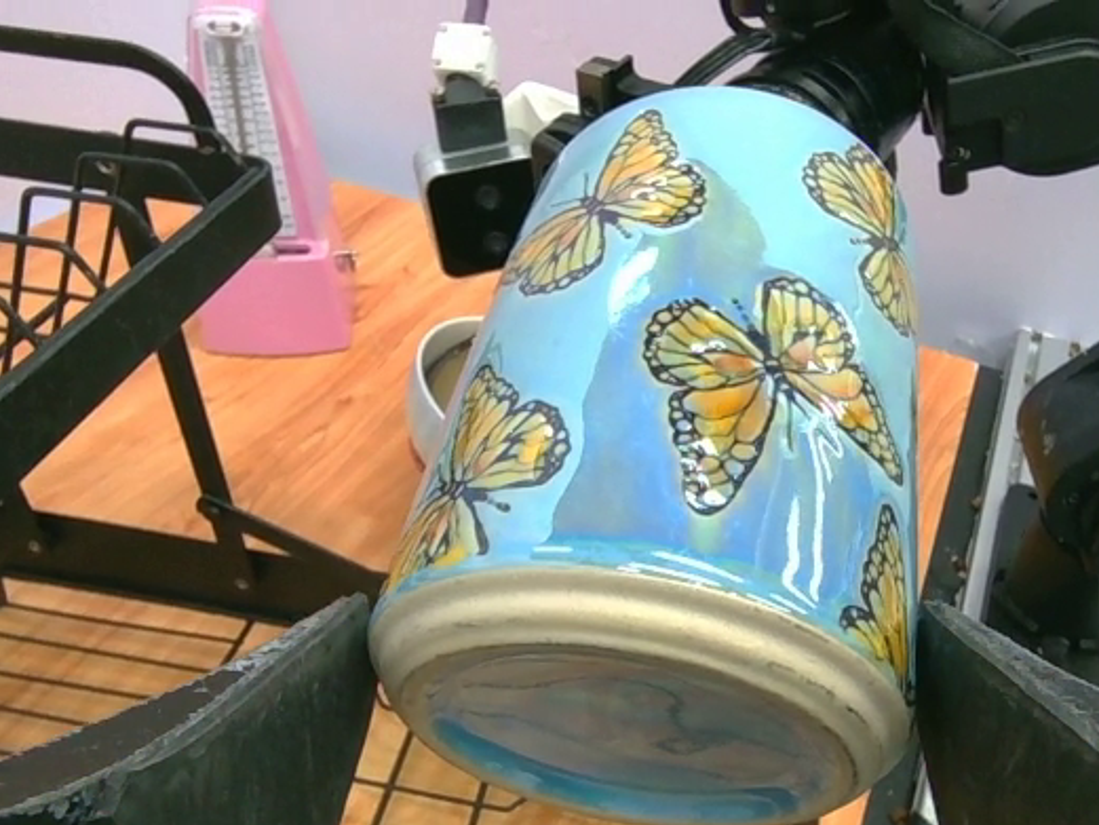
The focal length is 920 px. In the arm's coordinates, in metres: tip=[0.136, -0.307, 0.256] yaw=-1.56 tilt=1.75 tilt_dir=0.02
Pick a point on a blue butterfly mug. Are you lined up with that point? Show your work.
Blue butterfly mug: at (640, 623)
Spot straight below the gripper: below the picture
Gap right in the picture ≈ -0.001 m
Gap up in the picture ≈ -0.025 m (measured in the arm's xy plane; from this camera angle, the point appears above the landing spot)
Picture right, in the arm's axes = (cos(yaw), sin(yaw)) = (cos(-1.56), sin(-1.56)) = (0.011, -1.000)
Picture up, in the arm's axes = (-sin(yaw), cos(yaw)) = (1.000, 0.011)
Move = gap right × picture right + gap up × picture up = -0.001 × (0.011, -1.000) + (-0.025) × (1.000, 0.011) = (-0.025, 0.001) m
New position = tip + move = (0.136, -0.307) + (-0.025, 0.001) = (0.111, -0.306) m
Length of the move = √((-0.025)² + 0.001²) = 0.025 m
Lined up (within 0.02 m)? 0.025 ≥ 0.02, so no
